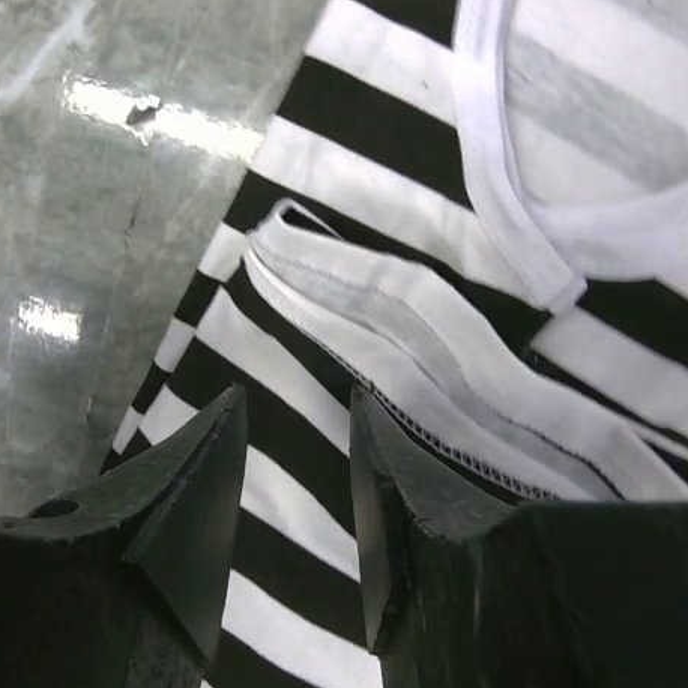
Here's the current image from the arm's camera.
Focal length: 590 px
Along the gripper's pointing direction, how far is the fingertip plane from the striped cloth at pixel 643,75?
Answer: 89 mm.
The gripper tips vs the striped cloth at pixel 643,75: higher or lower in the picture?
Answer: Lower.
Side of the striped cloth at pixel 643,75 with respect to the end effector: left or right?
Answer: Right.
